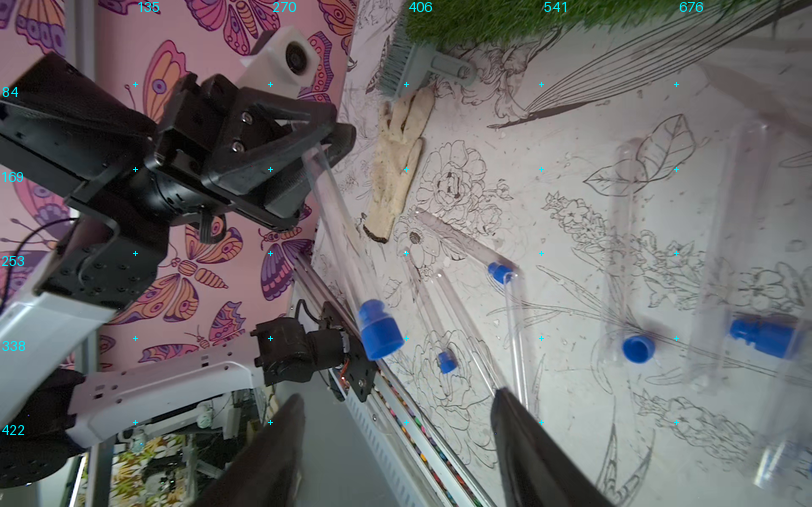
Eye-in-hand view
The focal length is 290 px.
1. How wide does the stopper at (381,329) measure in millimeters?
15 mm
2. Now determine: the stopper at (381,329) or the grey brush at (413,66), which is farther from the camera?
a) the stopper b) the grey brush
b
